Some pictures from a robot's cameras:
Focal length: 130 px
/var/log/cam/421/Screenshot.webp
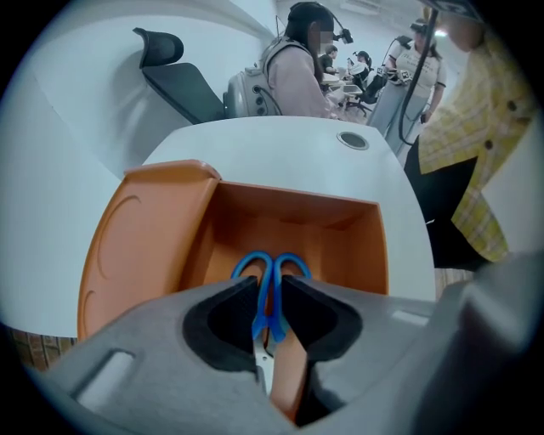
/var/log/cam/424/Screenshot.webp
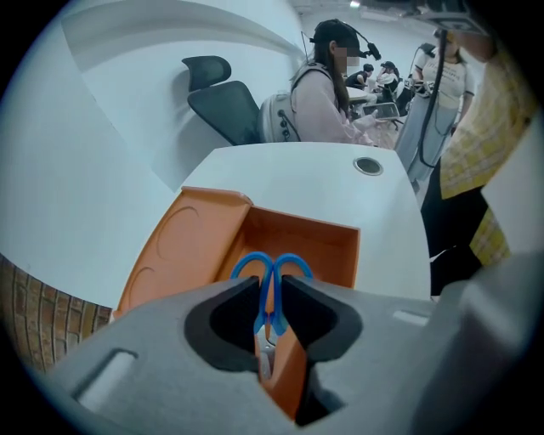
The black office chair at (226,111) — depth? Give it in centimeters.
45.0 cm
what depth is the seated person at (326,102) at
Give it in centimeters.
38.9 cm
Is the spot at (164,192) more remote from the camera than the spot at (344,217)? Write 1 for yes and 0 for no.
1
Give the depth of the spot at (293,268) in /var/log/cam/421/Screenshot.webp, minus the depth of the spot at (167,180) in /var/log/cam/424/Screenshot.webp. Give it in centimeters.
-32.4 cm
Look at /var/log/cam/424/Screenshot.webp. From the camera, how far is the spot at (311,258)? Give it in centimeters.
17.3 cm
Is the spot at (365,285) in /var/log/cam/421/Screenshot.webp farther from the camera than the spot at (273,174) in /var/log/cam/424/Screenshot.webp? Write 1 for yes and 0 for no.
0
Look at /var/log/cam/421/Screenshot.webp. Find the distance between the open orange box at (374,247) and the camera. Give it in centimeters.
8.7 cm
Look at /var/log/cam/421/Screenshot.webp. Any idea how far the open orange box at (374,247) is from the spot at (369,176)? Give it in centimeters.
14.6 cm
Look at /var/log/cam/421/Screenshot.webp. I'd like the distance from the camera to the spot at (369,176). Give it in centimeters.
17.4 cm
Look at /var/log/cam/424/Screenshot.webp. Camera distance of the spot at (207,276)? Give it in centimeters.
12.6 cm
